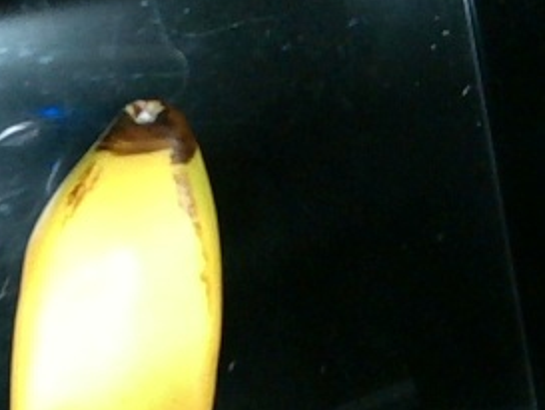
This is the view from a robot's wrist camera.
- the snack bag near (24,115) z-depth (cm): Not in frame.
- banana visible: YES.
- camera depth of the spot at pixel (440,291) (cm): 20
